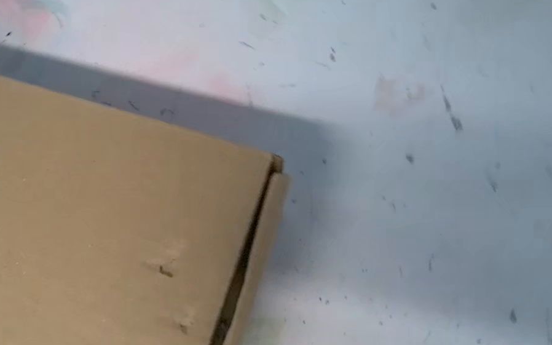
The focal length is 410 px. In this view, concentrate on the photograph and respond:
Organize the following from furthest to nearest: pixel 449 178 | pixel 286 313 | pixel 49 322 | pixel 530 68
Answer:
pixel 530 68 > pixel 449 178 > pixel 286 313 > pixel 49 322

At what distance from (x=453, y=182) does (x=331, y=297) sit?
0.092 meters

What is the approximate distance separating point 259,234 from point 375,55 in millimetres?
149

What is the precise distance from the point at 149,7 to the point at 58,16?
73 mm

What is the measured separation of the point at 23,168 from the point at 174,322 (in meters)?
0.115

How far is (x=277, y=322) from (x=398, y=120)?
0.436 ft

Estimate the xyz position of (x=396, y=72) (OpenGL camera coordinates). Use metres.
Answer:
(0.070, 0.056, -0.282)

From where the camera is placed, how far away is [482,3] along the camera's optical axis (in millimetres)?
297

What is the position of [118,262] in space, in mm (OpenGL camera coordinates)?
(-75, -41, -186)

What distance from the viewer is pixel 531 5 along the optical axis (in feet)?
0.970

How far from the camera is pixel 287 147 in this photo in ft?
0.874

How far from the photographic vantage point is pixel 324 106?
10.83 inches

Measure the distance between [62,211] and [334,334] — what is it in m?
0.156

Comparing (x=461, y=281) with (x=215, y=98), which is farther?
(x=215, y=98)

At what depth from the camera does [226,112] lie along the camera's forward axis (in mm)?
275

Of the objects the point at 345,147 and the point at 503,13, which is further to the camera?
the point at 503,13

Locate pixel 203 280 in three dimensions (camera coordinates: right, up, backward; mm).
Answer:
(-33, -47, -184)

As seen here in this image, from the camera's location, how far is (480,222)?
0.251m

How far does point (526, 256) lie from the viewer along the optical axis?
0.805ft

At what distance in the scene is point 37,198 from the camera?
19.8 centimetres

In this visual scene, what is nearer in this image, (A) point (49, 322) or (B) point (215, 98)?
(A) point (49, 322)

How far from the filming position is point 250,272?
0.187 metres

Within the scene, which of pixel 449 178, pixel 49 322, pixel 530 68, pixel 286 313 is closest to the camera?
pixel 49 322
